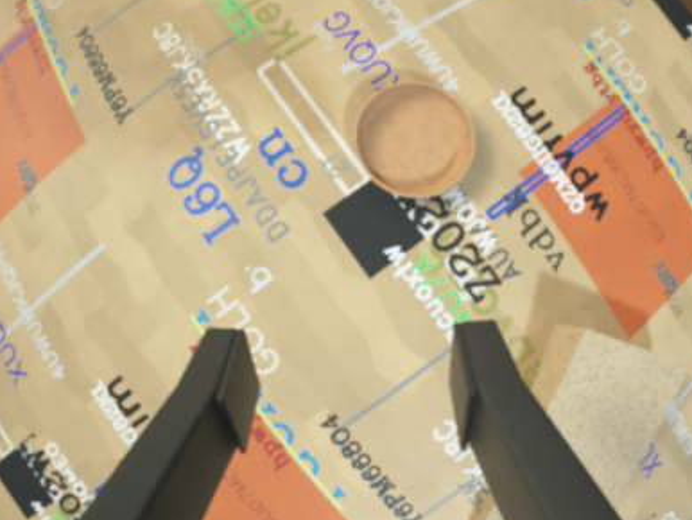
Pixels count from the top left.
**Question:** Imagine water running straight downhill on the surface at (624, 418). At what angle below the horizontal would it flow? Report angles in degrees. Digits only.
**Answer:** 12

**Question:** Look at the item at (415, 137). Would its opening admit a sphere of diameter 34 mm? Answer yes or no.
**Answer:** Yes

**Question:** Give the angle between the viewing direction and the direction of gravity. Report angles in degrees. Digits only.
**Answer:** 3

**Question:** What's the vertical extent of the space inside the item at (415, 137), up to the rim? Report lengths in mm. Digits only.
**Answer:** 11

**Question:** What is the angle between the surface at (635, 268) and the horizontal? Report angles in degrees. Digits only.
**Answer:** 0

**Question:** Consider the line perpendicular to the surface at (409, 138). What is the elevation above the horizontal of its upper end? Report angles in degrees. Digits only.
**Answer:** 90

